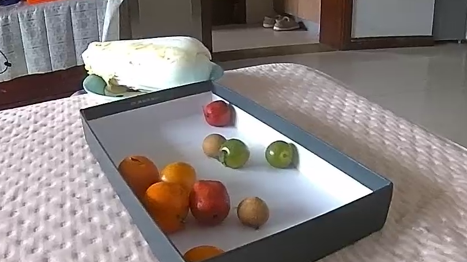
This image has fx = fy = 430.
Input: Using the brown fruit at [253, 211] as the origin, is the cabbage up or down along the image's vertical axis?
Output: Up
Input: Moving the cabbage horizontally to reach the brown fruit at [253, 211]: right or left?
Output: Right
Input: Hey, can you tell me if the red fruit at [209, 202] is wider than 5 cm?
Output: No
